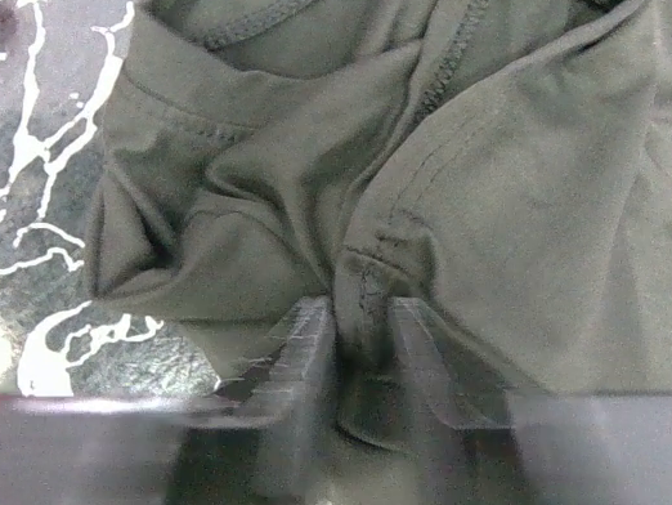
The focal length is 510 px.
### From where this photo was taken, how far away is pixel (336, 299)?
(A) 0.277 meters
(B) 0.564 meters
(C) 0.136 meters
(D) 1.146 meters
C

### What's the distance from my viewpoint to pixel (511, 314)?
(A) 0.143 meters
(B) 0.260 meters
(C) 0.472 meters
A

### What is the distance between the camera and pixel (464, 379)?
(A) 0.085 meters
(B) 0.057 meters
A

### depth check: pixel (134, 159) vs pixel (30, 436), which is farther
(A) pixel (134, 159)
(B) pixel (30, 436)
A

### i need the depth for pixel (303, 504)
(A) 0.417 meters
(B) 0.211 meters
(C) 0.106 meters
C

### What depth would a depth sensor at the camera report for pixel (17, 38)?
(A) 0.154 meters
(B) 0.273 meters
A

